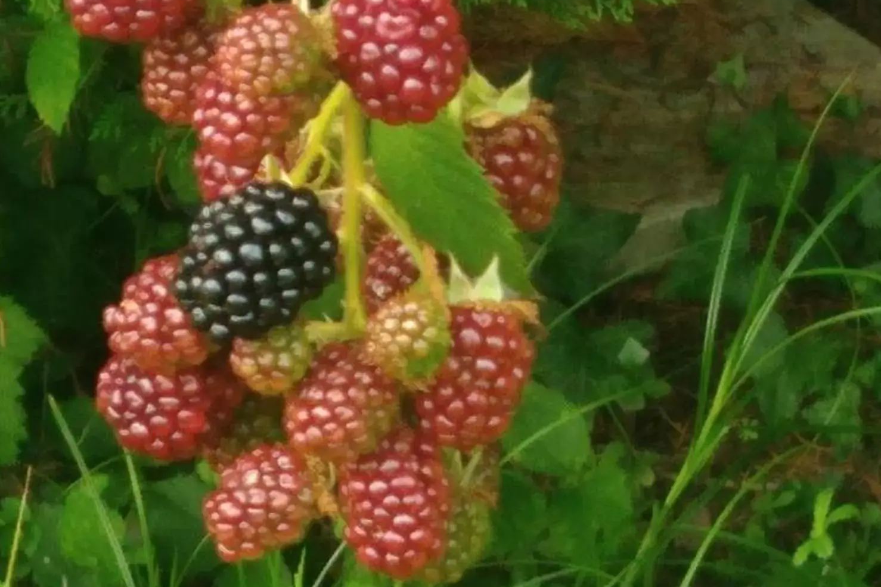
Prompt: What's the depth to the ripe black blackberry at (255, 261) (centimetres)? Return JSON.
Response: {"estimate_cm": 33}

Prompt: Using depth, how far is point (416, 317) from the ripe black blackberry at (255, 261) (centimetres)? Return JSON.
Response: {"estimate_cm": 2}

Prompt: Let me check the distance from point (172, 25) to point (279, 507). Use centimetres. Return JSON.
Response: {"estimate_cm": 7}

